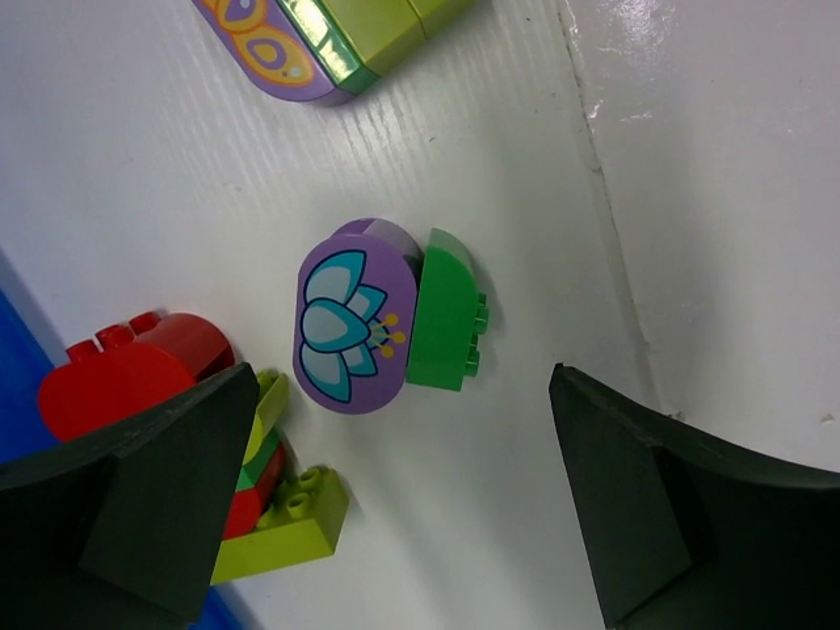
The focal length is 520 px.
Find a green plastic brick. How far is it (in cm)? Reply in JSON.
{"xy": [453, 314], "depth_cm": 16.4}
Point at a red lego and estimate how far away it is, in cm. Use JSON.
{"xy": [152, 357], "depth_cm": 17.6}
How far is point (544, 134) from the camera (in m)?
0.17
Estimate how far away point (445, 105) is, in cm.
17.1
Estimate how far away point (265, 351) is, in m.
0.21
